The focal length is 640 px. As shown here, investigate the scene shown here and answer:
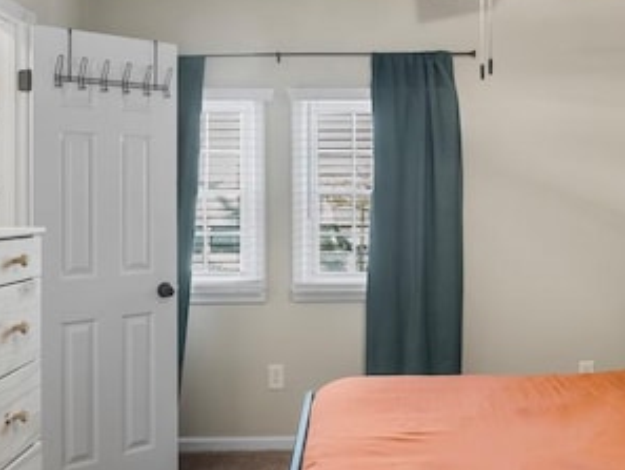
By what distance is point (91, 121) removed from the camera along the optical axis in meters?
3.10

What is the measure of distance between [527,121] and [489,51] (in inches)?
18.1

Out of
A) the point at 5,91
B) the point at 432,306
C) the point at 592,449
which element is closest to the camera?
the point at 592,449

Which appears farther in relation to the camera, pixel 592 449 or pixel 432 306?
pixel 432 306

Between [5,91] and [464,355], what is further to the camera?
[464,355]

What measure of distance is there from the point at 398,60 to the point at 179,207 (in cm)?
147

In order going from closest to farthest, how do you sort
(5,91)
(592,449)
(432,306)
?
(592,449), (5,91), (432,306)

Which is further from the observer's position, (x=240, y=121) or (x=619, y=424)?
(x=240, y=121)

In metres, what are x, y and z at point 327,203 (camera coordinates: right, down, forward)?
(0.10, -0.19, 3.72)

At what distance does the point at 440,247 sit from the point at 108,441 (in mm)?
1920

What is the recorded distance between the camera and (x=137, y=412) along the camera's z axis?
3.33 meters

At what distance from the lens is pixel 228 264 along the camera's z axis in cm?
379

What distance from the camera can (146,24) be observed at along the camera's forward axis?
146 inches

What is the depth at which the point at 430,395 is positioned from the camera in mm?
2333

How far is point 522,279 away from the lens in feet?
11.8

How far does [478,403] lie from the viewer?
2235 millimetres

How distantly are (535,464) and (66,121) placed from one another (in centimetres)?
245

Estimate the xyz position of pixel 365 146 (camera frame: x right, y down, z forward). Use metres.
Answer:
(0.32, -0.52, 3.66)

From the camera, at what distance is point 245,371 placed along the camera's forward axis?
379 centimetres

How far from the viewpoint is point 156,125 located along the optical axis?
3274mm

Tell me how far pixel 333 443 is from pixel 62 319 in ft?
5.45

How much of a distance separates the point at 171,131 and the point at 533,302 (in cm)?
221

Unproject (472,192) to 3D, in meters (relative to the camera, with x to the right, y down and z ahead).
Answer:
(0.93, -0.25, 3.58)
